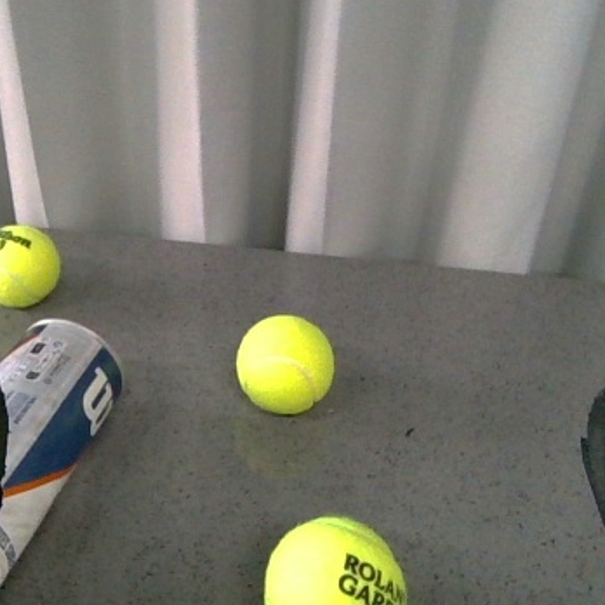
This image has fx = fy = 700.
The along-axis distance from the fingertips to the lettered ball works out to 4.4 in.
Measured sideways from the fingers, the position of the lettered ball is 1.5 in right.
